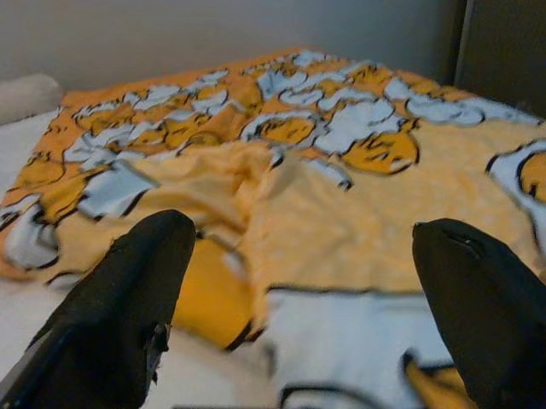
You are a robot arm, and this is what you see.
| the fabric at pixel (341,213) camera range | 383 mm. |
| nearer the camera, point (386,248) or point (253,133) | Point (386,248). |
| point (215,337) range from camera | 294 mm. |
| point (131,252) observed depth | 73 mm. |
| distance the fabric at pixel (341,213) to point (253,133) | 351 mm. |
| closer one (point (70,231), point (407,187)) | Point (70,231). |
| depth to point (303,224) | 357 mm. |
